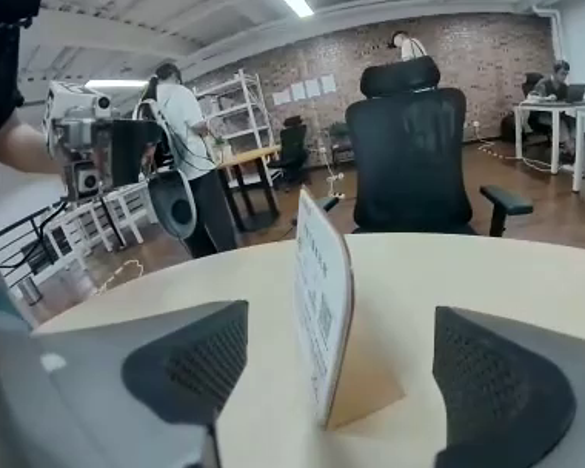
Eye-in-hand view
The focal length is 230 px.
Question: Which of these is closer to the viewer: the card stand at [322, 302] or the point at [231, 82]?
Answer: The card stand at [322, 302].

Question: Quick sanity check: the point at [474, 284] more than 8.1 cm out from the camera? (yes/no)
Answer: Yes.

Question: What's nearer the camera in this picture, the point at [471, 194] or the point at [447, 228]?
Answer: The point at [447, 228].

